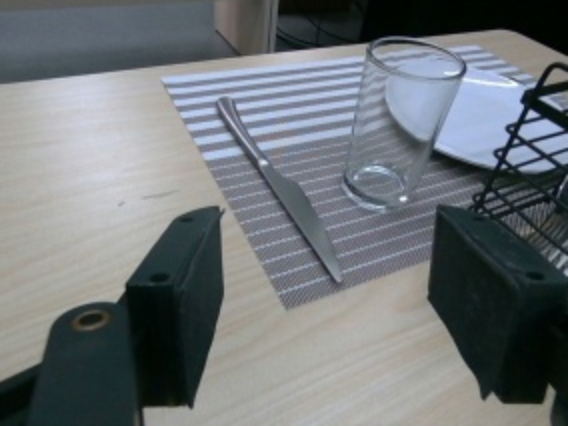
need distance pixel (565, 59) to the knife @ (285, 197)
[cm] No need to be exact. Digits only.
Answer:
53
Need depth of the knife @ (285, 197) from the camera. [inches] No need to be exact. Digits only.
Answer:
13
